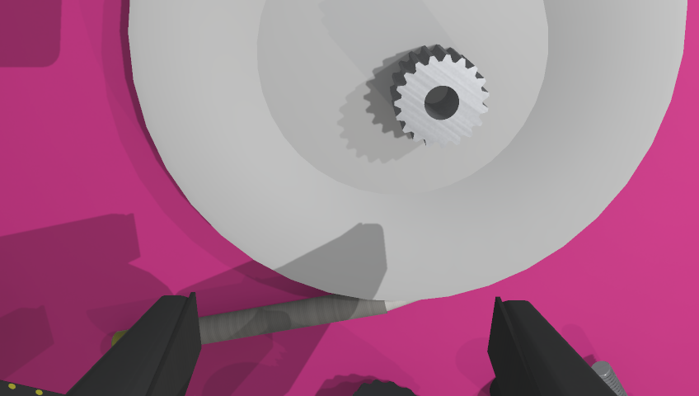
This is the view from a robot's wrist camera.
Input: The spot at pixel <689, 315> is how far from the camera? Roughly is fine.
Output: approx. 0.22 meters
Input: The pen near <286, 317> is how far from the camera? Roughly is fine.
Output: approx. 0.21 meters
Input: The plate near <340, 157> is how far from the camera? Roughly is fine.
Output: approx. 0.19 meters
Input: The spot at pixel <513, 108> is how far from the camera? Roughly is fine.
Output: approx. 0.19 meters
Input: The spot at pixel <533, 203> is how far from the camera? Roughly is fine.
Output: approx. 0.19 meters
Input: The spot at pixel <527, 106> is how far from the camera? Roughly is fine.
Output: approx. 0.19 meters
